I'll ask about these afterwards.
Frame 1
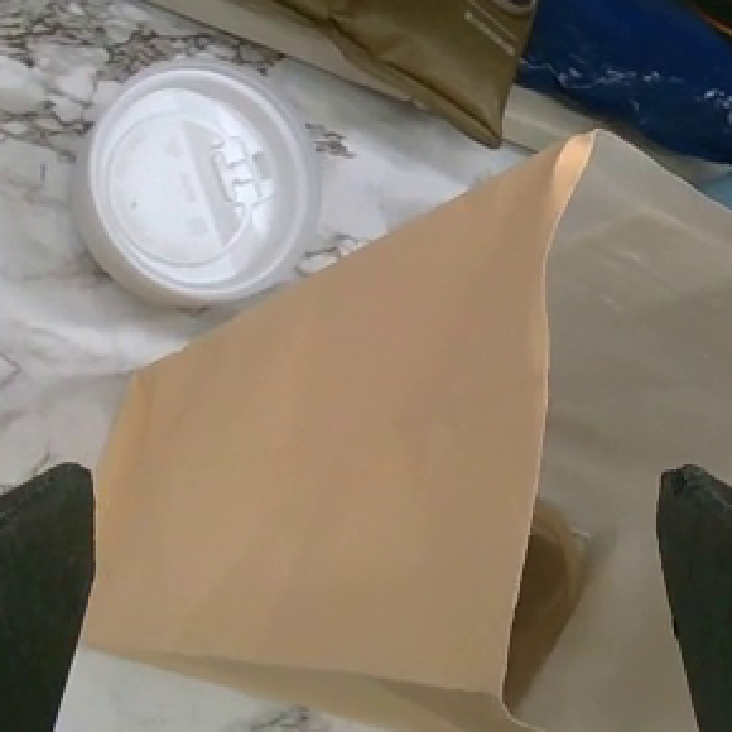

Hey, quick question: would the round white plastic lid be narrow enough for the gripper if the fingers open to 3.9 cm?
Nope
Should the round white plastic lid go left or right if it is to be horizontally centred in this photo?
Right
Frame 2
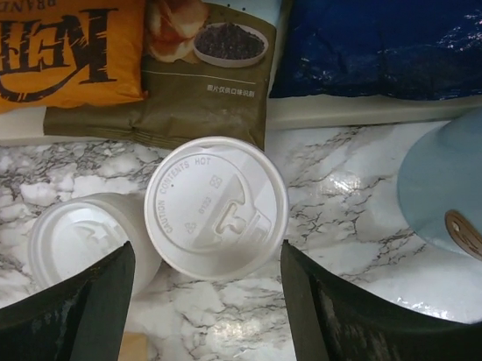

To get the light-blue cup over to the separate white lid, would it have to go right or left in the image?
Left
